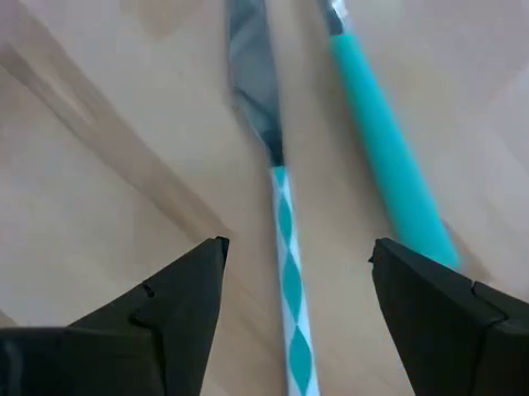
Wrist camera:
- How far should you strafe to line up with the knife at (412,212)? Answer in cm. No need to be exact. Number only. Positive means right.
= +5
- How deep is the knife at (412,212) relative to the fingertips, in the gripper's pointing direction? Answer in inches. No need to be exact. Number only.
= 2
